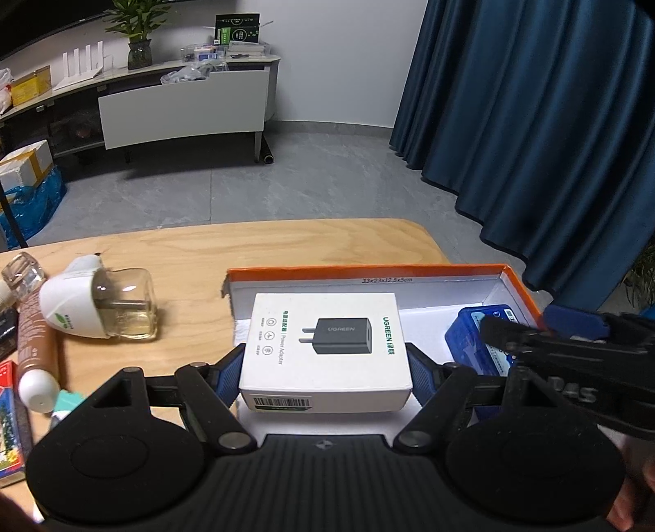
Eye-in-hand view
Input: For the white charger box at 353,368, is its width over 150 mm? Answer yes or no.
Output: no
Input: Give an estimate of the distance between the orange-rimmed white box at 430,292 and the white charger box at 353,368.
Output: 127 mm or so.
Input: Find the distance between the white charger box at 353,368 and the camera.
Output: Around 123 mm.
